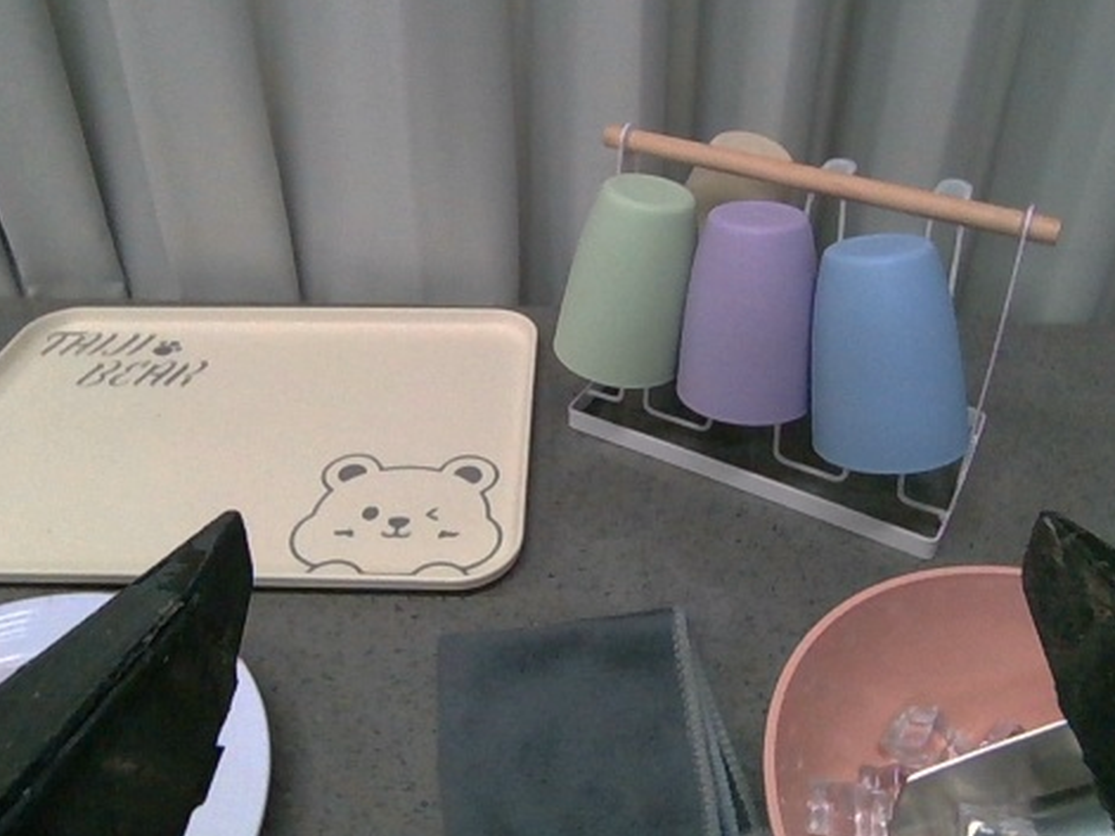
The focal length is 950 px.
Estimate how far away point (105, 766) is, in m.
0.07
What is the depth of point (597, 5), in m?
0.64
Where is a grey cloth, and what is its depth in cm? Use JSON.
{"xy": [588, 742], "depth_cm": 40.4}
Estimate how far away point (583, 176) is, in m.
0.71
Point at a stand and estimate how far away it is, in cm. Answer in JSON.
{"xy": [749, 474], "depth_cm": 55.3}
